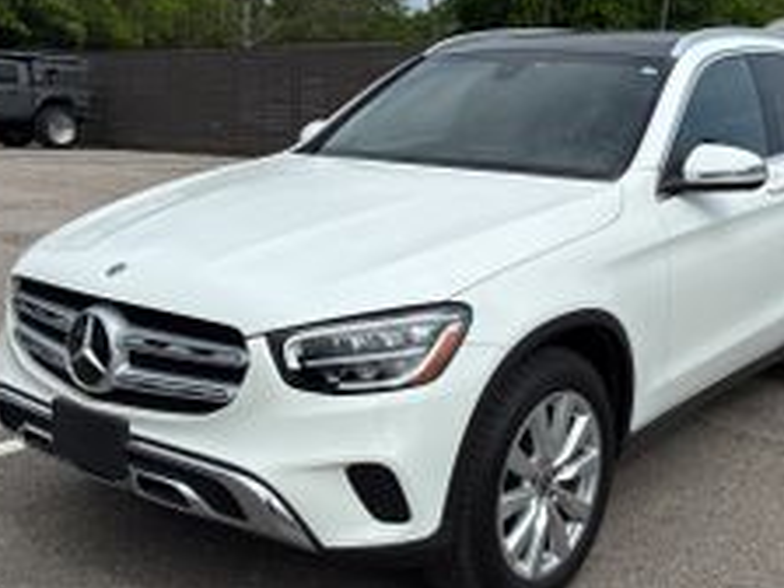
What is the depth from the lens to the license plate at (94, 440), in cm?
273.6
